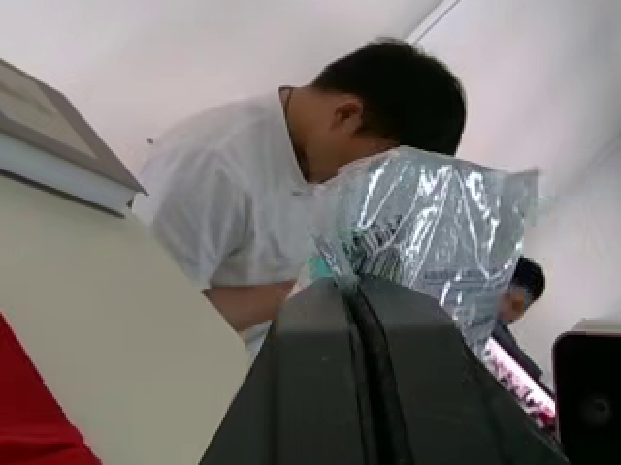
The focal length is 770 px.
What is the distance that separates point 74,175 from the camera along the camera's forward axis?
0.686m

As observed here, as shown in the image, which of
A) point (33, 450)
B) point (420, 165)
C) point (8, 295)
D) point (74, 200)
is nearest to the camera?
point (420, 165)

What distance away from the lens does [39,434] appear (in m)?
0.338

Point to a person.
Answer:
(295, 190)

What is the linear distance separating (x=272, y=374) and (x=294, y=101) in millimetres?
1087

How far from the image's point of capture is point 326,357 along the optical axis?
7.4cm

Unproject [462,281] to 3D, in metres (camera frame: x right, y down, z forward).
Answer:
(0.023, 0.008, 0.118)

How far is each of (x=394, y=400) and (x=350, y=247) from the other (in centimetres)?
4.5

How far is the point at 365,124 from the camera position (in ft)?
3.574

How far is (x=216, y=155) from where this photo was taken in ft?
3.454

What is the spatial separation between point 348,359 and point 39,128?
0.626 metres

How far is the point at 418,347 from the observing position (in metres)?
0.073

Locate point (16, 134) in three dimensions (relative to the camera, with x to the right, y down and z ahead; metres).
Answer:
(-0.233, -0.077, 0.592)

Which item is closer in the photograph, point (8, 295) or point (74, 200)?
point (8, 295)

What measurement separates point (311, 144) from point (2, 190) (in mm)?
596

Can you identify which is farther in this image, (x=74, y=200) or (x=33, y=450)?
(x=74, y=200)

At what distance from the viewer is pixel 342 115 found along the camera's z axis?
1.095 metres

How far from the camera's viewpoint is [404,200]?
117 mm
